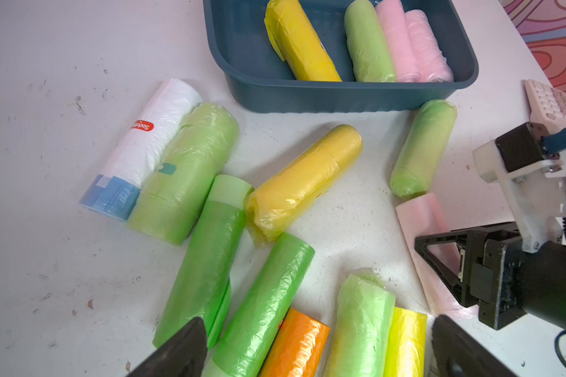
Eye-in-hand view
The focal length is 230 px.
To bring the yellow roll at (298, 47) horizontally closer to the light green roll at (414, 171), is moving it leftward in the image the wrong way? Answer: Yes
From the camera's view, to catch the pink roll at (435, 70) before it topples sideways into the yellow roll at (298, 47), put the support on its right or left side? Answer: Left
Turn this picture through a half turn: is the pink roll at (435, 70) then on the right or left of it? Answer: Left
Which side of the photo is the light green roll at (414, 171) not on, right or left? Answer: Left
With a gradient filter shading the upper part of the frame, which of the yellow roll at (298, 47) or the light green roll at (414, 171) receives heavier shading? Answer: The yellow roll
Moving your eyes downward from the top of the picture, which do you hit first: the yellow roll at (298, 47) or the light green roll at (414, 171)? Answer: The yellow roll
